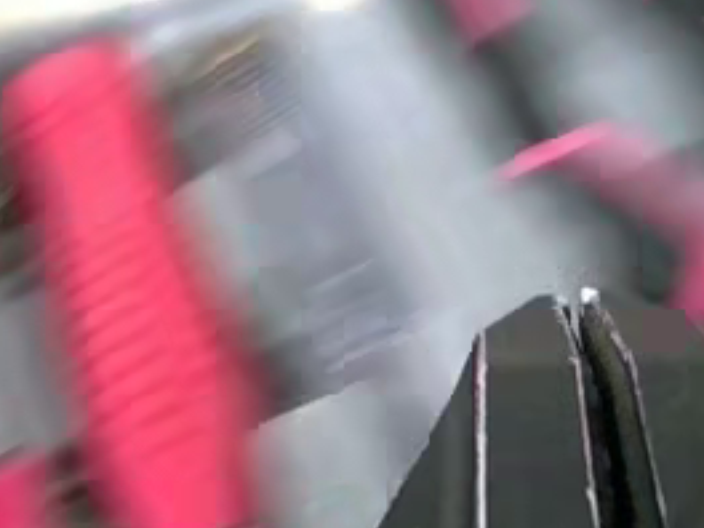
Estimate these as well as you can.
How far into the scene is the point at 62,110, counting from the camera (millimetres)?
roughly 191 millimetres
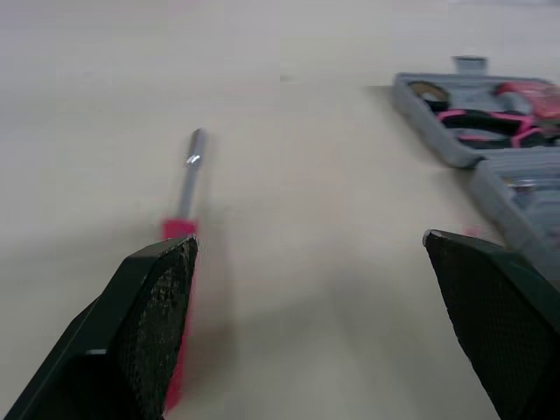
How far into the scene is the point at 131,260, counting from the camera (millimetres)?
roughly 71 millimetres
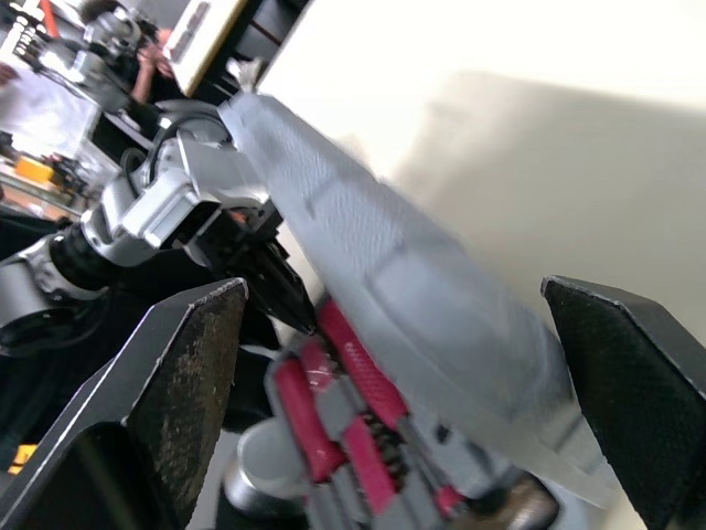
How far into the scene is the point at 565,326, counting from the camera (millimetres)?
roughly 87 millimetres
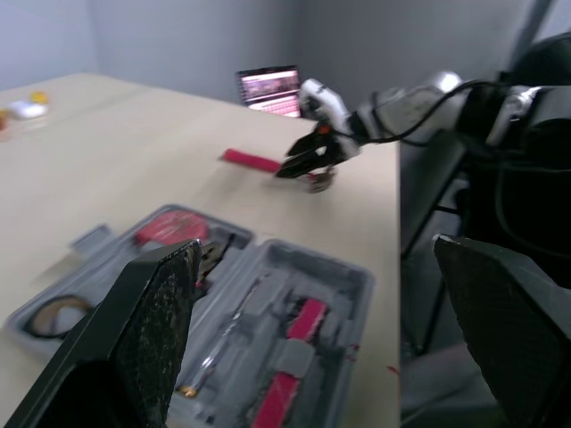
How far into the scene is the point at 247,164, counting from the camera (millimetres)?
roughly 527 millimetres
